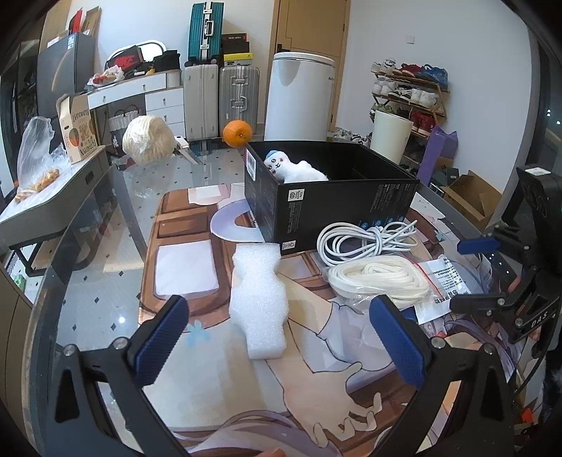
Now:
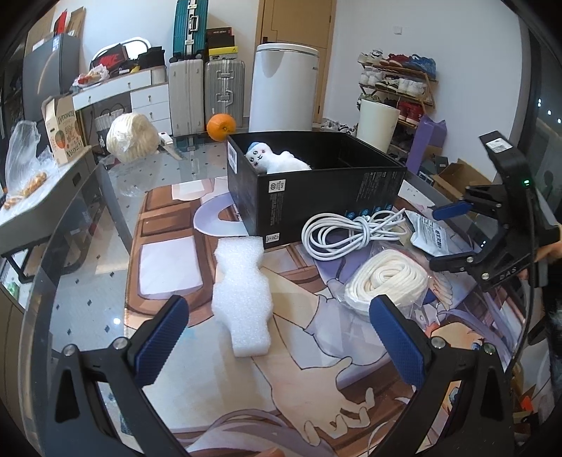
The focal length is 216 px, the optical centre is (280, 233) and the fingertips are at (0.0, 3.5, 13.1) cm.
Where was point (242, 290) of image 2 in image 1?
[259, 295]
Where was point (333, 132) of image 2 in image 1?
[348, 143]
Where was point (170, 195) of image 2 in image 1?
[187, 199]
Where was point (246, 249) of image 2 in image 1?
[264, 255]
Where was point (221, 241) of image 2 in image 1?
[238, 246]
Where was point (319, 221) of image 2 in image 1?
[334, 230]
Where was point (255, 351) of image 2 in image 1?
[270, 354]
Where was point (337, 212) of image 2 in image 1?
[351, 222]
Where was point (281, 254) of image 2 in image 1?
[297, 261]
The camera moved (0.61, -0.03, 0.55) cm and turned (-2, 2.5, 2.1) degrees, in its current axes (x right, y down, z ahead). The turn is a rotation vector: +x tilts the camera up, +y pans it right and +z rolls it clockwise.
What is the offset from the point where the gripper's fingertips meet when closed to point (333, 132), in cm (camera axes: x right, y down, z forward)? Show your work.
Match in image 1: (348, 143)
Lens distortion: too large to triangulate
Estimated depth ≈ 27.4 cm
Right of the camera ≈ 7.5 cm
Down from the camera ≈ -14.2 cm
Offset = (right, down, depth) − fingertips = (7.5, -14.2, 27.4) − (0.0, 3.5, 13.1) = (7.5, -17.7, 14.3) cm
Between the fingers? no
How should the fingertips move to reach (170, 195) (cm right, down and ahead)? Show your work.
Match in image 1: (187, 199)
Lens distortion: too large to triangulate
Estimated depth ≈ 25.3 cm
Right of the camera ≈ -14.3 cm
Down from the camera ≈ -5.0 cm
Offset = (right, down, depth) − fingertips = (-14.3, -5.0, 25.3) − (0.0, 3.5, 13.1) = (-14.3, -8.5, 12.2) cm
Between the fingers? no
